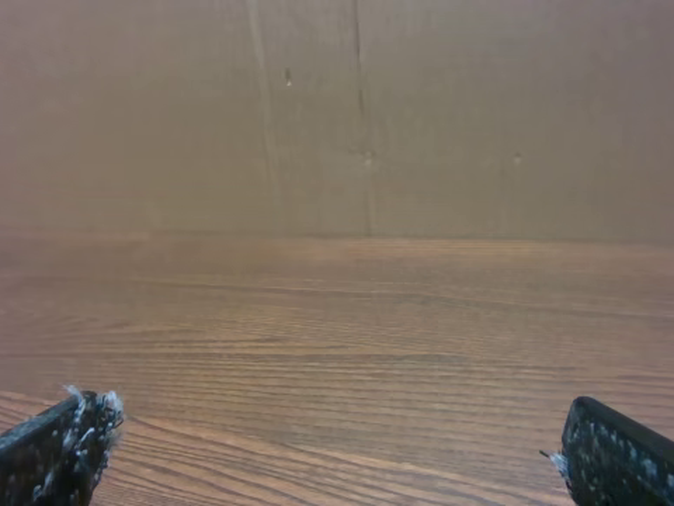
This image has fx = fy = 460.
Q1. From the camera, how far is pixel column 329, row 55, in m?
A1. 0.574 meters.

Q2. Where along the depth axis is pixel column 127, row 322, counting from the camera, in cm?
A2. 51.0 centimeters.

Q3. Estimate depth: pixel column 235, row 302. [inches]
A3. 20.8 inches.

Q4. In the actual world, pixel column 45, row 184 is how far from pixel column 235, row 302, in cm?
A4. 52.9 centimeters.

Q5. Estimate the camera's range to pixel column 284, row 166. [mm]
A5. 659 millimeters.

